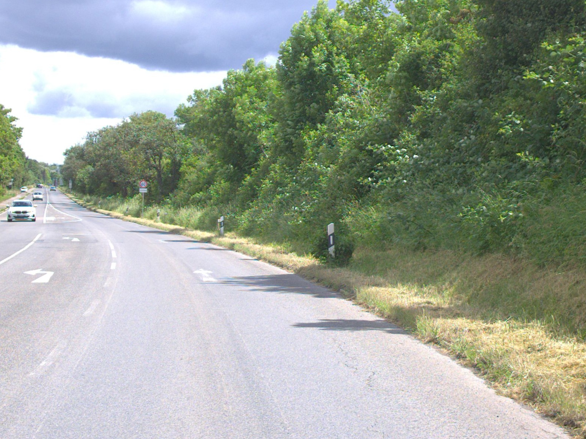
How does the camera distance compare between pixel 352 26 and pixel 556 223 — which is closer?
pixel 556 223

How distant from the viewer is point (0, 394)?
32.4 ft

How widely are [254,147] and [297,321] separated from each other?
168 ft

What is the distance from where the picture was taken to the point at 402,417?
8.89 meters

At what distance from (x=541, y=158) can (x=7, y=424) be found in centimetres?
1150

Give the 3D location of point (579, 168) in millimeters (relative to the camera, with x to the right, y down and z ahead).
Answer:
(4177, -747, 18889)

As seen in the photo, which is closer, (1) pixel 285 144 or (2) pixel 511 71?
(2) pixel 511 71

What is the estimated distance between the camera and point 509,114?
76.6 ft

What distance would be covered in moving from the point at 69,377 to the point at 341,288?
11.0m

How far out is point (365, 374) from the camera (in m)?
11.3

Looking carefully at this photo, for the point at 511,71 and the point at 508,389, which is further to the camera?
the point at 511,71

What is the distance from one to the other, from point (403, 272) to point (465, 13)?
13048 mm

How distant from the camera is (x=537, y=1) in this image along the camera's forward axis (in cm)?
2334

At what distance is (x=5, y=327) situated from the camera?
15.1m

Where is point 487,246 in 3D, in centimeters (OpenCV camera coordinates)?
(297, 41, 1976)

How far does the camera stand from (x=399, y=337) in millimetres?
14059

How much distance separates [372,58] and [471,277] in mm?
24826

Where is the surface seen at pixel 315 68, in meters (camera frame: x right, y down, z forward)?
(0.91, -5.97, 51.38)

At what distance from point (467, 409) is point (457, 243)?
1345cm

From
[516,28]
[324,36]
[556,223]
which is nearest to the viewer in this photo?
[556,223]

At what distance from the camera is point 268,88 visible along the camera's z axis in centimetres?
6473

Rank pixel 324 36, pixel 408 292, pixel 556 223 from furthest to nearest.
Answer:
pixel 324 36, pixel 408 292, pixel 556 223

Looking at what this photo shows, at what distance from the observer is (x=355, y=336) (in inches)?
556
